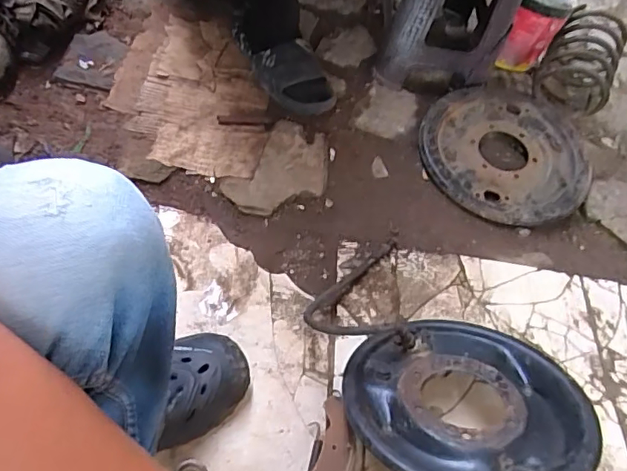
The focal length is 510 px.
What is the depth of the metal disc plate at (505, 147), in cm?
96.1
